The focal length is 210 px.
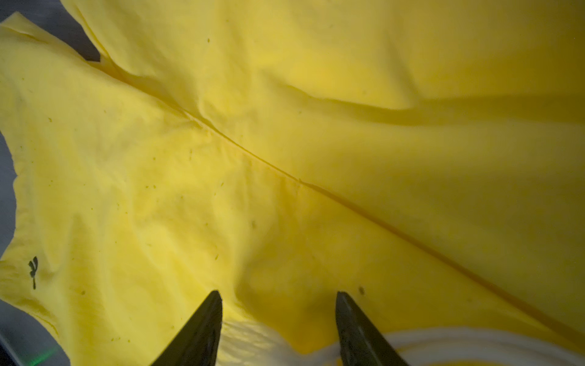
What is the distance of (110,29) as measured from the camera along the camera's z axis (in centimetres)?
13.1

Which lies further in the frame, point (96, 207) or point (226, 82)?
point (96, 207)

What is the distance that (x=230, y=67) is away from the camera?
110 millimetres

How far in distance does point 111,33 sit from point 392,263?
0.680 feet

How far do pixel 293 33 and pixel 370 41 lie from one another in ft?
0.12

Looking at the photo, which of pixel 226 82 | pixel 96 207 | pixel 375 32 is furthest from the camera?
pixel 96 207

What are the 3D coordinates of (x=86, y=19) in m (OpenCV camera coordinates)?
(-0.128, -0.103, 0.136)

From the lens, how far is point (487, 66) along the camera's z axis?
82mm

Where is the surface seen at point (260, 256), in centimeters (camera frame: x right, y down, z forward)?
(-1.0, 3.6, 10.9)

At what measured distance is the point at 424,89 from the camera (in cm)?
8.9

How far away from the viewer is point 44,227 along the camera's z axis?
18.2 cm

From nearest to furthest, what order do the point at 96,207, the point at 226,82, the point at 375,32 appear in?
the point at 375,32, the point at 226,82, the point at 96,207

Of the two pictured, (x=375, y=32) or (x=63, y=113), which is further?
(x=63, y=113)

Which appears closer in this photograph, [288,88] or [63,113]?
[288,88]

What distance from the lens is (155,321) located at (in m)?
0.14

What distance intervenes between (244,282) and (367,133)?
9.4cm

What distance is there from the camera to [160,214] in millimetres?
122

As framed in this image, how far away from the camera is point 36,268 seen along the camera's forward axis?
19.6 cm

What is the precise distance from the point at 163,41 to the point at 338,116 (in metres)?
0.11

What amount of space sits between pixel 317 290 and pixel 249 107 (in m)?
0.10

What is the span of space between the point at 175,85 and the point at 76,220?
14.1 cm

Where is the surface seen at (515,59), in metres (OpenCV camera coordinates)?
(0.091, -0.045, 0.079)

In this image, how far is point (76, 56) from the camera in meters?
0.14
